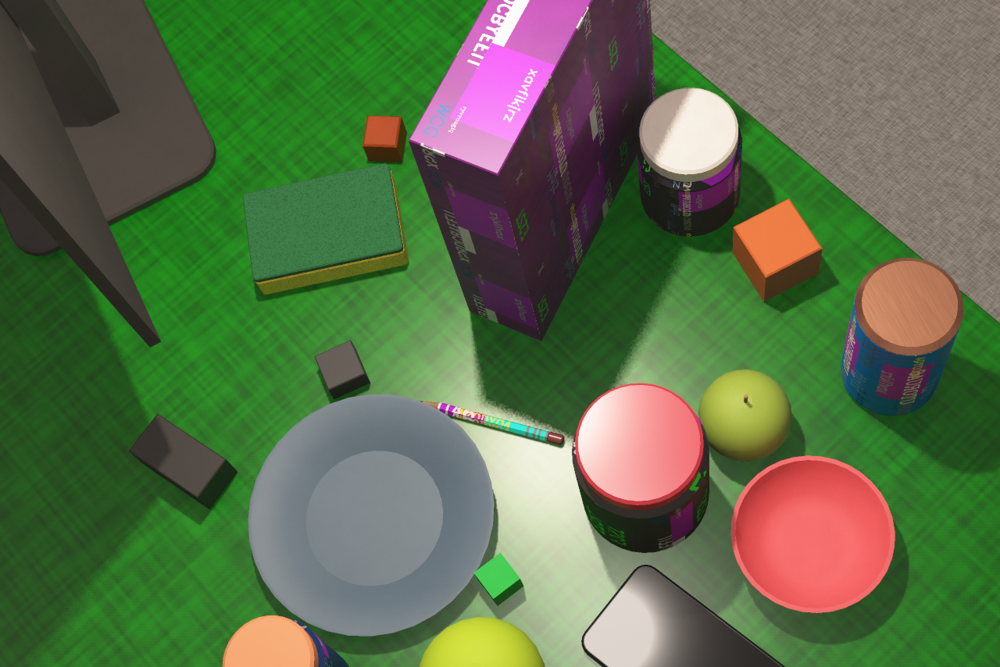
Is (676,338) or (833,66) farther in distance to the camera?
(833,66)

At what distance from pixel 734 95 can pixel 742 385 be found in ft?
3.242

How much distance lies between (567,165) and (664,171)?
3.23 inches

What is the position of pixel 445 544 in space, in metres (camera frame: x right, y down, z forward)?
(-0.037, 0.143, 1.079)

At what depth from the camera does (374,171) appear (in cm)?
117.0

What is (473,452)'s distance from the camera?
42.93 inches

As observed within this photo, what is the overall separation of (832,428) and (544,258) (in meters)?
0.230

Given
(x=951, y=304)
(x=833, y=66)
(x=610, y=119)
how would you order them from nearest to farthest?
(x=951, y=304)
(x=610, y=119)
(x=833, y=66)

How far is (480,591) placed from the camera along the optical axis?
1.072 meters

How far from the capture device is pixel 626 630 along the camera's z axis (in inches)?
41.02

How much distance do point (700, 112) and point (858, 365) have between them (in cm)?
20.1

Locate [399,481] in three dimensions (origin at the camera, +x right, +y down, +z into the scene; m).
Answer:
(-0.070, 0.103, 1.104)

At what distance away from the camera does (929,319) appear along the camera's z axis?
3.206 ft

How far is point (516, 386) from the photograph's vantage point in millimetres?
1124

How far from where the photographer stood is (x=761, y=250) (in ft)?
3.584

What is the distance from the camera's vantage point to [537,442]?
110.7cm

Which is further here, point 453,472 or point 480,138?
point 453,472
